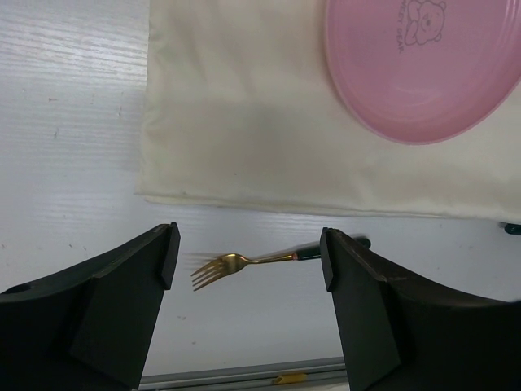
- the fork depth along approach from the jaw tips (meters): 0.07
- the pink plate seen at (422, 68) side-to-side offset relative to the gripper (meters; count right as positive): +0.15
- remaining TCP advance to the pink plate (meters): 0.18
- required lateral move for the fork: left
